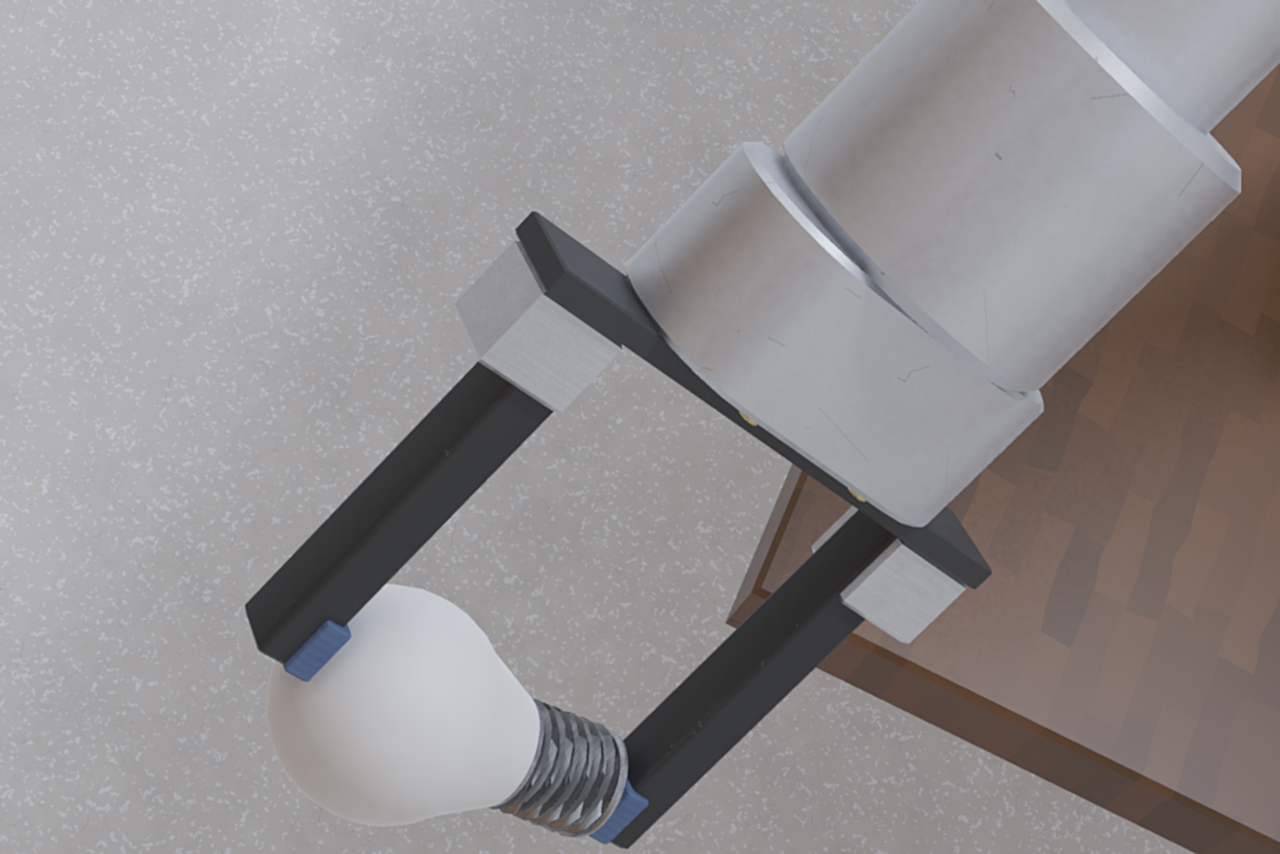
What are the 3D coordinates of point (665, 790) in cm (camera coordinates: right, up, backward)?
(0.6, -7.9, -63.5)

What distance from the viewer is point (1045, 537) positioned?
85.8cm

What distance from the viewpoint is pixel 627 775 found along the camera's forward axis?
2.086 feet

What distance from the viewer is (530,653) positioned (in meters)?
1.570

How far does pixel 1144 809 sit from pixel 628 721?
29.05 inches

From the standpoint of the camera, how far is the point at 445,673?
0.587 metres

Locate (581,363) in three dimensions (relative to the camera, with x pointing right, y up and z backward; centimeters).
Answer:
(-1.1, 1.2, -55.9)

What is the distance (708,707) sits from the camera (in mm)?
628

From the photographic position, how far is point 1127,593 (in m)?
0.858

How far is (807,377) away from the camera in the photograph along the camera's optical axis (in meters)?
0.559

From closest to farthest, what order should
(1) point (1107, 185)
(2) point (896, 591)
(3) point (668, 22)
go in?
1. (1) point (1107, 185)
2. (2) point (896, 591)
3. (3) point (668, 22)

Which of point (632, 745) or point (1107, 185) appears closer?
point (1107, 185)

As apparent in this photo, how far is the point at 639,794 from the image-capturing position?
2.078 ft

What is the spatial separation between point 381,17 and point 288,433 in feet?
0.899

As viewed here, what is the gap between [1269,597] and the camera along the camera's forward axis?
2.854 ft

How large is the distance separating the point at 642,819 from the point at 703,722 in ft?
0.091

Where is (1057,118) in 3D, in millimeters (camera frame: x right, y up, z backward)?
(77, 57, -538)

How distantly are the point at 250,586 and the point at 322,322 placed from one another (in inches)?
6.40

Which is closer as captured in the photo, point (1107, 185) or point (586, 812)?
point (1107, 185)

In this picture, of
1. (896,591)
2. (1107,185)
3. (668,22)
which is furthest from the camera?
(668,22)

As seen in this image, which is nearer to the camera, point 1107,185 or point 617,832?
point 1107,185

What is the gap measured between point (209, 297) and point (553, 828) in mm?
1011
